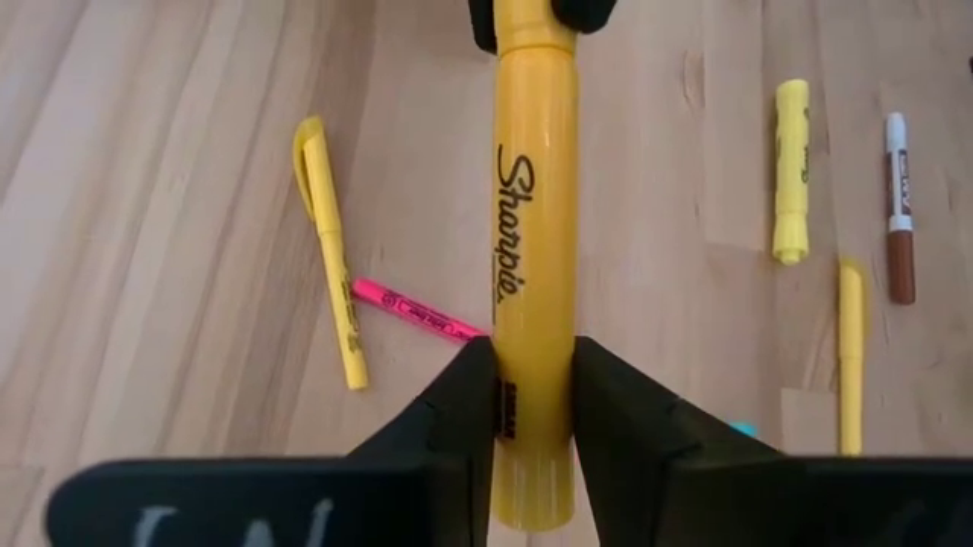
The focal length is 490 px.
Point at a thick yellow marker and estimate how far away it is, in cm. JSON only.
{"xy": [535, 129], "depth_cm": 9.1}
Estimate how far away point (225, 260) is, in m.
0.230
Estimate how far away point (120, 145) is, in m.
0.233
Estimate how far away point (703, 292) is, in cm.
27.6
